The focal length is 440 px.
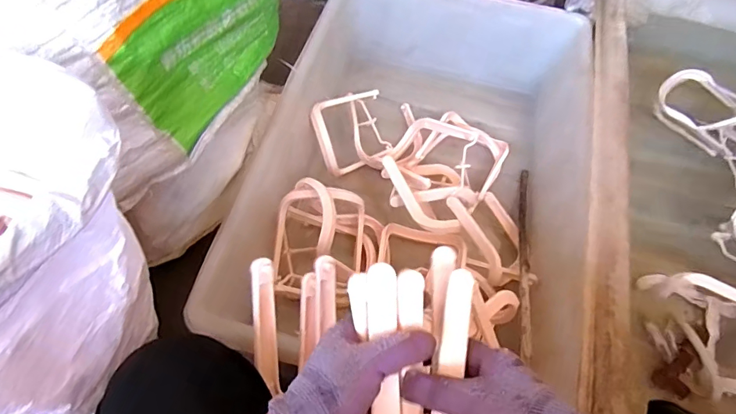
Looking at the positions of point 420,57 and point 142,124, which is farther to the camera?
point 420,57

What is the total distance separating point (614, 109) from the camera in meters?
0.81

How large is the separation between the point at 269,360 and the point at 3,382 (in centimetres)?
22.0

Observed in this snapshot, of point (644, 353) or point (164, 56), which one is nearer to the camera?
point (164, 56)

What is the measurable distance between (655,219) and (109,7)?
40.28 inches

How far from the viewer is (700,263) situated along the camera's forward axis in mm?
838

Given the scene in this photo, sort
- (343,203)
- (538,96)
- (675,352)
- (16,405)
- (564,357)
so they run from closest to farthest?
(16,405) → (564,357) → (675,352) → (343,203) → (538,96)

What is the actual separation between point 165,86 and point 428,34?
76.9cm

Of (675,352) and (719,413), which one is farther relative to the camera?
(675,352)

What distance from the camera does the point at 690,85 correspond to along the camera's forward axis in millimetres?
1026

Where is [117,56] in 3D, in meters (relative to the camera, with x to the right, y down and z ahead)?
(-0.289, -0.174, 0.506)

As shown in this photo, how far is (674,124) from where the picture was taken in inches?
37.32

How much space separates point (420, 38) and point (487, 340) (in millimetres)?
813

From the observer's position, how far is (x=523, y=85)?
1.17 meters

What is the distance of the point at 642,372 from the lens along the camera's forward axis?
76.4 centimetres

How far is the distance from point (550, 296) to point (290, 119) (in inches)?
22.08

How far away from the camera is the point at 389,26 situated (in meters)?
1.11

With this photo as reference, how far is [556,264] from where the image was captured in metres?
0.78

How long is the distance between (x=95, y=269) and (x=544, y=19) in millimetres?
1075

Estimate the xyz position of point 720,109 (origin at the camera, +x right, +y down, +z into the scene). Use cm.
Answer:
(81.3, -22.6, 101.2)

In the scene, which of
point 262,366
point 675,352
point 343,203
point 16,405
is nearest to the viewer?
point 16,405

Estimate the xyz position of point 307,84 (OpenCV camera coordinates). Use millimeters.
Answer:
(-122, -245, 879)

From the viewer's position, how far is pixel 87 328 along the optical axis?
1.168ft
